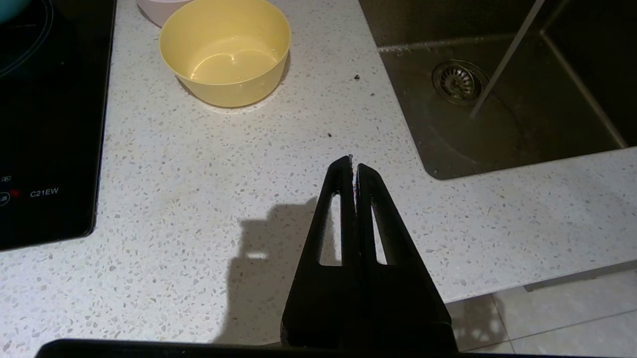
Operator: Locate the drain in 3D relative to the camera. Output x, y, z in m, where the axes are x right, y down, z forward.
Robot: (0.271, -0.207, 0.646)
